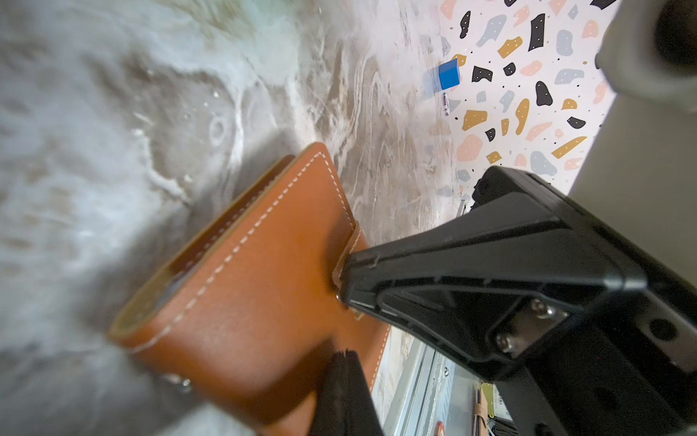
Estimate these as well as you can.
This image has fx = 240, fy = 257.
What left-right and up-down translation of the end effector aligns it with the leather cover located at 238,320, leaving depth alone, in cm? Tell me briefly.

That's 2.6 cm to the left and 4.2 cm up.

